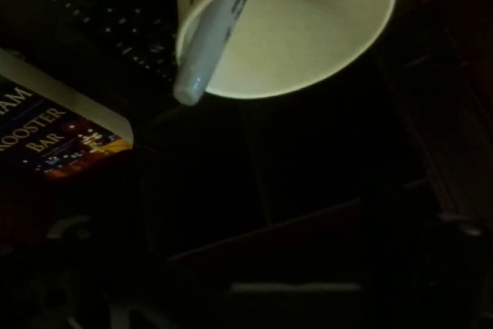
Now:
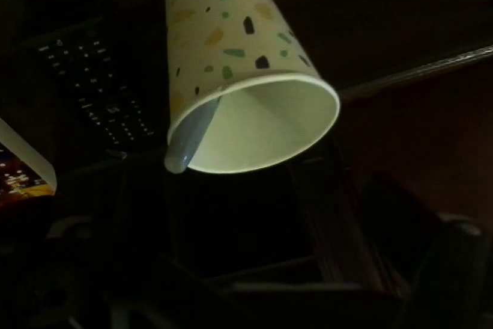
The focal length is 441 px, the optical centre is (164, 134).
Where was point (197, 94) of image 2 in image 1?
[191, 5]
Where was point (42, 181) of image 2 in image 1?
[116, 136]
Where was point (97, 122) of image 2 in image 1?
[146, 65]
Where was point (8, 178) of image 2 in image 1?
[83, 139]
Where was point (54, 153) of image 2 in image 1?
[123, 106]
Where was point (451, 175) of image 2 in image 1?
out of view
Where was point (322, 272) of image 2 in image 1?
[440, 196]
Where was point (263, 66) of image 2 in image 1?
out of view
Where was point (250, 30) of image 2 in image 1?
out of view
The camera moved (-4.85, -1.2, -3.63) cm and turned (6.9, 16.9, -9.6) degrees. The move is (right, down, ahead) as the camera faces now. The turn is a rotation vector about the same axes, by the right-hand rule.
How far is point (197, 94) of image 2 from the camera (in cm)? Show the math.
Match in image 1: (191, 5)
Lens distortion: small
With the camera's turn undone = (191, 5) rotated by (-6.9, -16.9, 9.6) degrees = (77, 54)
Disparity in x = 77 - 197 = -120 px
Pixels from centre = 77 - 164 = -87 px
Depth = (focal length * move right - pixels from centre * move ahead) / disparity = (441 * (-4.85) - (-87) * (-3.63)) / (-120) = (-2138.85 - 315.81) / (-120) = -2454.66 / (-120) = 20.5 cm
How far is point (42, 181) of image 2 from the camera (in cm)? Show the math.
Match in image 1: (116, 136)
Lens distortion: small
With the camera's turn undone = (116, 136) rotated by (-6.9, -16.9, 9.6) degrees = (-29, 171)
Disparity in x = -29 - 42 = -71 px
Pixels from centre = -29 - 164 = -193 px
Depth = (focal length * move right - pixels from centre * move ahead) / disparity = (441 * (-4.85) - (-193) * (-3.63)) / (-71) = (-2138.85 - 700.59) / (-71) = -2839.44 / (-71) = 40.0 cm
